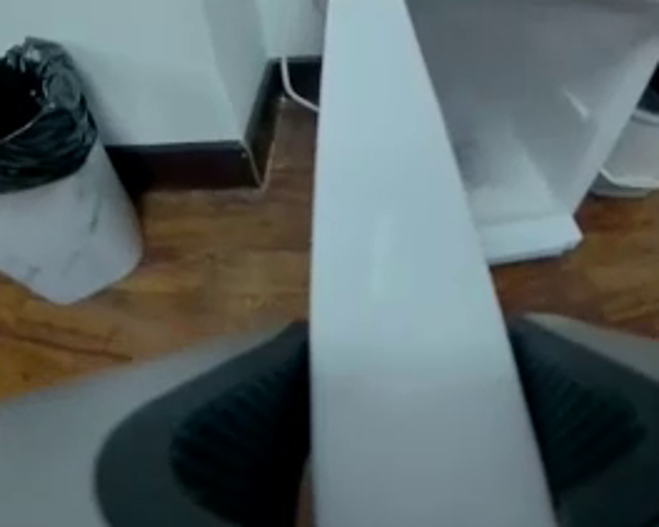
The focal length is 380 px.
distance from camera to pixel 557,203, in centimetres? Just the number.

43.6

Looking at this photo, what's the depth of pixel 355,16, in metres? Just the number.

0.152

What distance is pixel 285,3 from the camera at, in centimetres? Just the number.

54.5

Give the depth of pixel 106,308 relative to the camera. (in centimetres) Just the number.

48.9

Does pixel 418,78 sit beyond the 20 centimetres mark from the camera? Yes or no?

No.

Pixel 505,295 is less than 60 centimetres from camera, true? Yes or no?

Yes.

